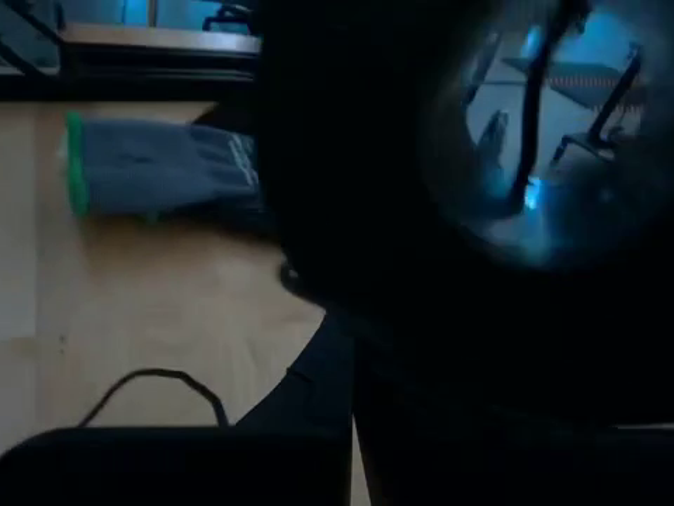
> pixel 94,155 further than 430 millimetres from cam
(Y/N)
N.
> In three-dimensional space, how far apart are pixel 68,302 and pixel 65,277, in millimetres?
~17 millimetres.
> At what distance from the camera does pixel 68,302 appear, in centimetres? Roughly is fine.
~20 centimetres.
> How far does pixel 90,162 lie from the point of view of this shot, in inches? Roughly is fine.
~9 inches.
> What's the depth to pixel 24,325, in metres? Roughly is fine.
~0.19 metres.
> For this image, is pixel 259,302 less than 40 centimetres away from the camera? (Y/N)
Y.
